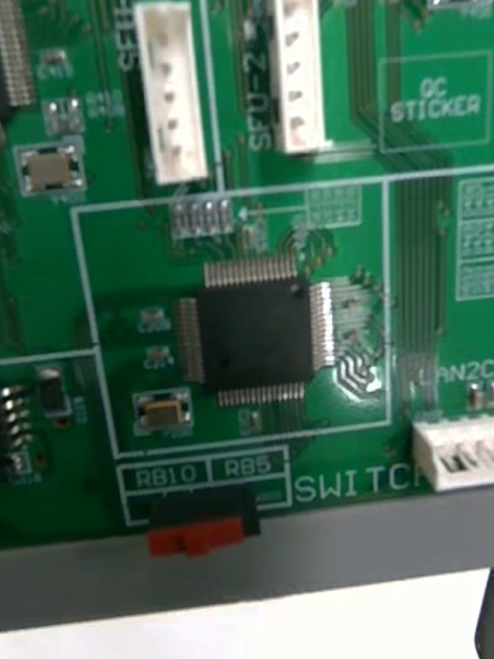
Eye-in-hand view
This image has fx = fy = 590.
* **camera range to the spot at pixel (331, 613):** 0.257 m.
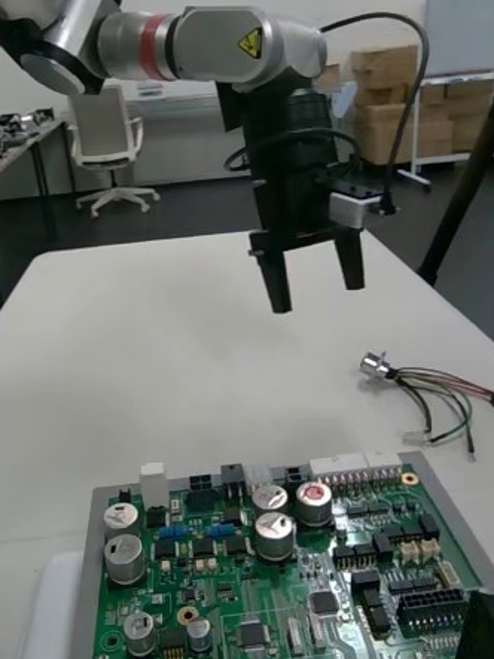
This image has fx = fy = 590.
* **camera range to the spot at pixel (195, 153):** 4.795 m.
